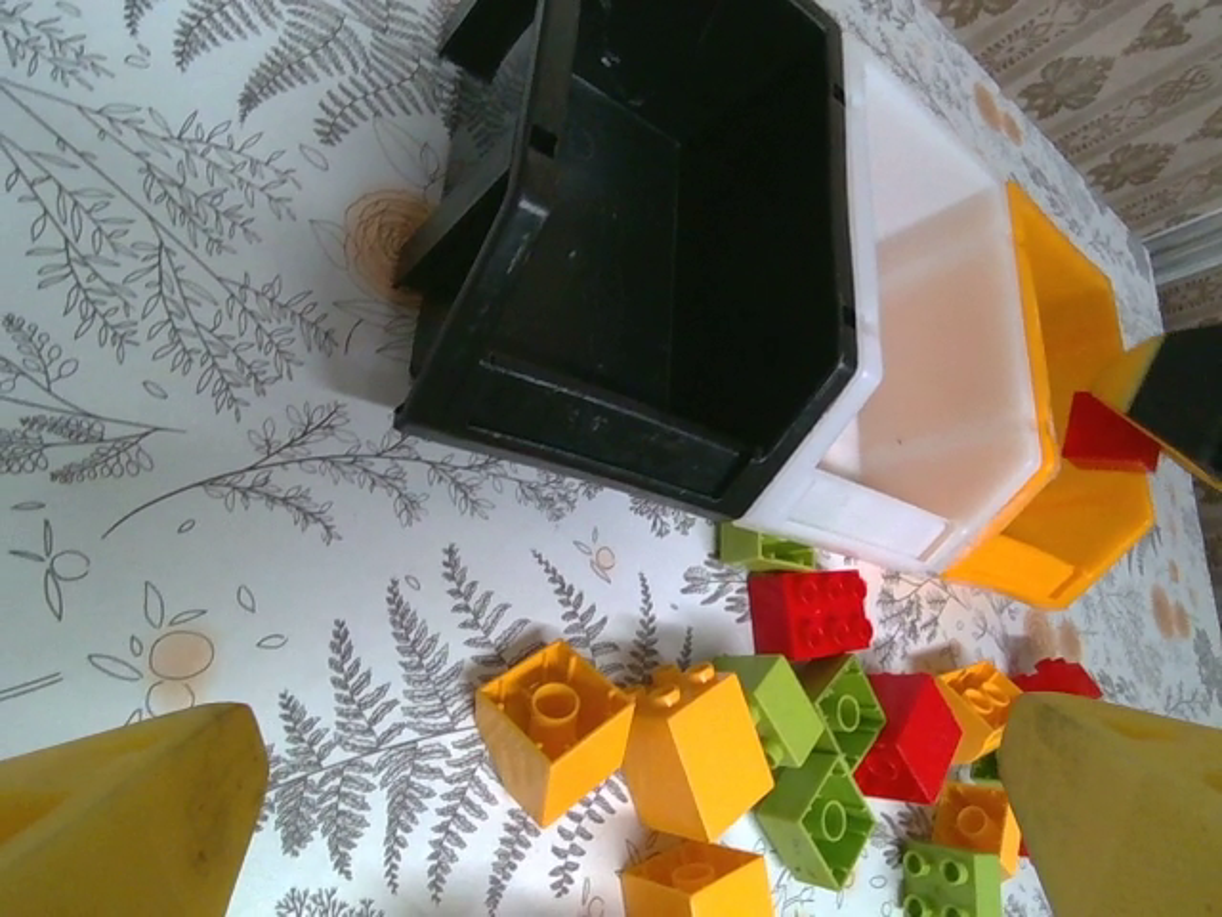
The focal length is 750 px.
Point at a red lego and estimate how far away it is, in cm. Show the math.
Position in the image: (808, 616)
Endpoints: (809, 574), (812, 658)
Size in the image = √((812 − 809)² + (658 − 574)²) = 84 px
Actual size ≈ 3.1 cm
Distance = focal length × actual size / size in the image = 750 × 3.1 / 84 = 27.7 cm
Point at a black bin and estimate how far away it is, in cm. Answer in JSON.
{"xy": [634, 272], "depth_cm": 28.5}
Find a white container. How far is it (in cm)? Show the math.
Position in the image: (930, 459)
Endpoints: (875, 562), (964, 148)
Size in the image = √((964 − 875)² + (562 − 148)²) = 423 px
Actual size ≈ 18.3 cm
Distance = focal length × actual size / size in the image = 750 × 18.3 / 423 = 32.4 cm
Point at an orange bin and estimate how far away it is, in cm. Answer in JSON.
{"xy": [1083, 516], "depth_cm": 38.0}
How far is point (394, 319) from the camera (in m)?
0.221
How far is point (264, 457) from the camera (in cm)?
19.0
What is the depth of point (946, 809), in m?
0.327
